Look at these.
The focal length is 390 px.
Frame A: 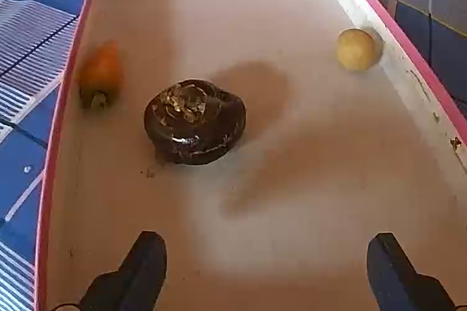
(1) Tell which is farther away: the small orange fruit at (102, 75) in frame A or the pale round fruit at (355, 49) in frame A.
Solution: Farther: the pale round fruit
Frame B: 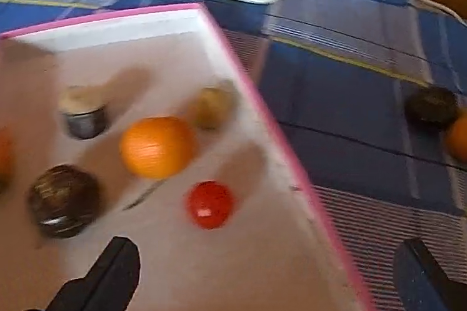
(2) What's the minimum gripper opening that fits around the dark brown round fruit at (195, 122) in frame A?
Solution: Maybe 4.4 cm.
